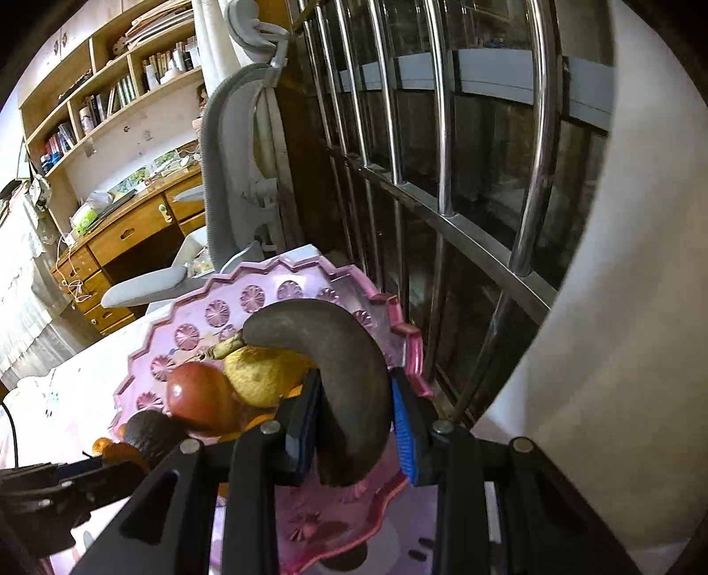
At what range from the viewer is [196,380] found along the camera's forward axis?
17.8 centimetres

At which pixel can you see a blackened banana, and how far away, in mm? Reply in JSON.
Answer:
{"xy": [341, 376], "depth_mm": 106}

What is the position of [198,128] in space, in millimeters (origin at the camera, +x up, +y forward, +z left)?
(905, 993, 805)

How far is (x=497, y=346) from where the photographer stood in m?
0.28

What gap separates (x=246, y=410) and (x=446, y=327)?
322 millimetres

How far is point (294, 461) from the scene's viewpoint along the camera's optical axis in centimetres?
6.8

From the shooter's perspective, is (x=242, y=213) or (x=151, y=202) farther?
(x=151, y=202)

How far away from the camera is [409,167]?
34.1 cm

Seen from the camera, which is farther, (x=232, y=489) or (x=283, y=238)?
(x=283, y=238)

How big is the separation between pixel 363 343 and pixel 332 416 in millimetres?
35

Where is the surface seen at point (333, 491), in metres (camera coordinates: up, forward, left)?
(-0.117, 0.140, 0.014)

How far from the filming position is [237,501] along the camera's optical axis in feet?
0.16

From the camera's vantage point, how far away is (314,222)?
86.3cm

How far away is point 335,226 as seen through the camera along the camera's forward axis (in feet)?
2.95

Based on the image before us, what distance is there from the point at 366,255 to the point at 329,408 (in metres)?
0.62

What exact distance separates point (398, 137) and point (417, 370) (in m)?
0.31

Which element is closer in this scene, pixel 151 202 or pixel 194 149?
pixel 151 202

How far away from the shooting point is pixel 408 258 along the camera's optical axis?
45.1cm
